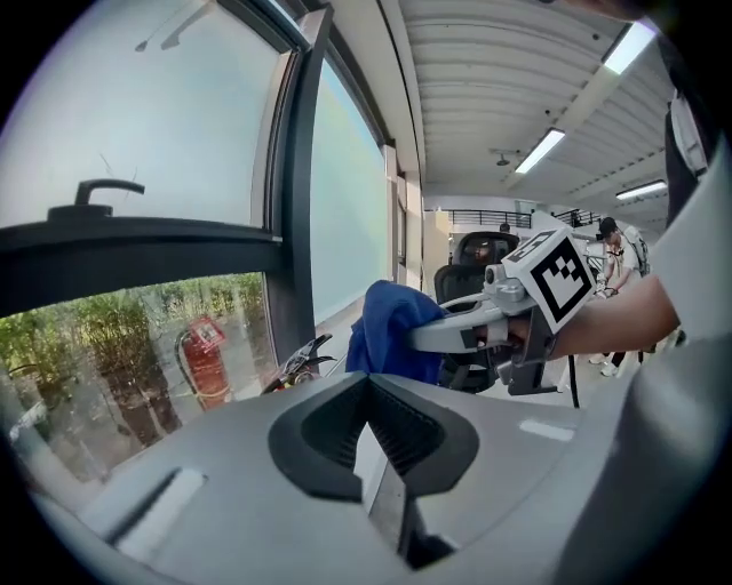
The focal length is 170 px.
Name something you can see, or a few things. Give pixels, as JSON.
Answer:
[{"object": "cloth", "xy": [389, 329]}]

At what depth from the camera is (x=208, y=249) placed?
256 millimetres

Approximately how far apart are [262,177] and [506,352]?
1.952ft

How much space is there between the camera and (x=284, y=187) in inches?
15.46

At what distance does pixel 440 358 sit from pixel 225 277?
489 millimetres

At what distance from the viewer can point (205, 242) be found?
247 mm

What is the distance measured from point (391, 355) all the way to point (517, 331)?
124 mm

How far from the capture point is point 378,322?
145 millimetres

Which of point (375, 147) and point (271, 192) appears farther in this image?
point (375, 147)

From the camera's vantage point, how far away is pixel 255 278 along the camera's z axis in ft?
1.503

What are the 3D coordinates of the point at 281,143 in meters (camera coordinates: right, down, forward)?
(-0.223, -0.401, 0.360)

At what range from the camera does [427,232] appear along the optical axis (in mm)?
2662

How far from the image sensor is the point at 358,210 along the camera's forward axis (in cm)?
112.3

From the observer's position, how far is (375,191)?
4.827ft

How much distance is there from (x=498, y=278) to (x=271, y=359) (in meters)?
0.635

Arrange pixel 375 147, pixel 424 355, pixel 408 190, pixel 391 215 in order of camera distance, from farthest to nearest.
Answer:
pixel 408 190 → pixel 391 215 → pixel 375 147 → pixel 424 355

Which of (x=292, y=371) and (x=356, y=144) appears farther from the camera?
(x=356, y=144)

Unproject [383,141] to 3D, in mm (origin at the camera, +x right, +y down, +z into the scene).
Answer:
(241, -1806, 1700)
